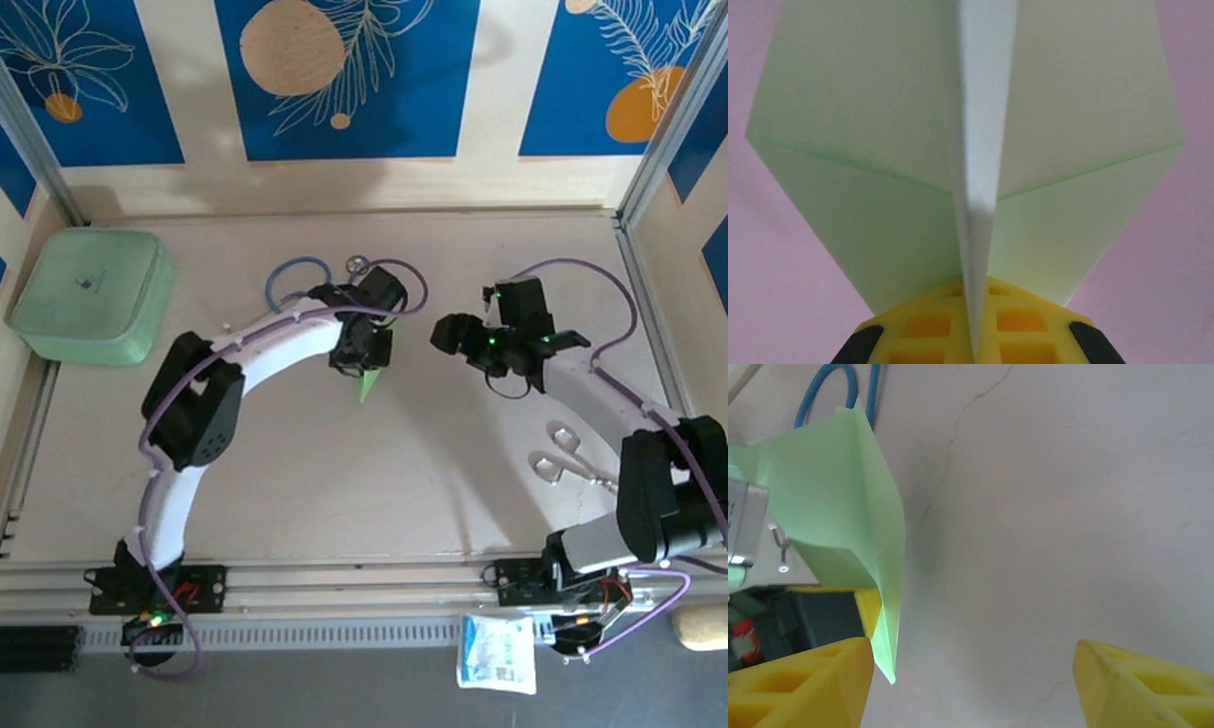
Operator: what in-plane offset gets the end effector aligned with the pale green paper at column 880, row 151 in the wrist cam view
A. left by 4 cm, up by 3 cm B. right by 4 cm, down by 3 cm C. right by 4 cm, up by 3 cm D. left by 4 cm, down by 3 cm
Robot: A
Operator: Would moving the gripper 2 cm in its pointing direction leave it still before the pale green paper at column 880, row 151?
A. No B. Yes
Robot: B
